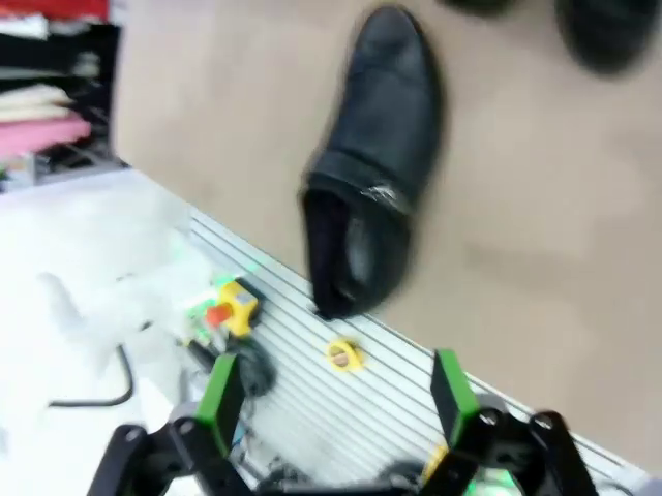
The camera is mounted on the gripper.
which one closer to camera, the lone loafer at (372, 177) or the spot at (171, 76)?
The lone loafer at (372, 177).
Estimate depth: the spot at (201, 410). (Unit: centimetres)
10 cm.
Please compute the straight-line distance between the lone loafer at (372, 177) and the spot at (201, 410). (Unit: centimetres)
20 cm.
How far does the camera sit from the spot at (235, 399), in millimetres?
123 mm.
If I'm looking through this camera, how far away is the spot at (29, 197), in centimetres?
128 cm.
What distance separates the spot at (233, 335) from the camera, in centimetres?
77 cm.
